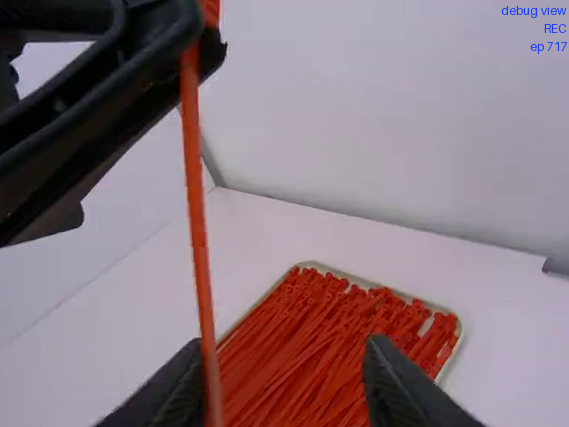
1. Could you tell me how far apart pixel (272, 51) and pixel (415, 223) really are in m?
My estimate is 0.357 m.
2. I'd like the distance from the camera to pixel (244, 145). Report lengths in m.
0.790 m.
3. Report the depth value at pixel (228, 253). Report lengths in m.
Estimated at 0.680 m.
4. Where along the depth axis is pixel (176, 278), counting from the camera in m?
Pixel (176, 278) sits about 0.665 m away.
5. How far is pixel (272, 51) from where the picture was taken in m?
It's roughly 0.589 m from the lens.
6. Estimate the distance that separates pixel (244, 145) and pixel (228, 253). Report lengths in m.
About 0.244 m apart.
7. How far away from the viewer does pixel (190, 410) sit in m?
Roughly 0.077 m.
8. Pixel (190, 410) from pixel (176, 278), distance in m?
Somewhere around 0.618 m.
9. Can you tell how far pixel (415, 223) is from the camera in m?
About 0.590 m from the camera.
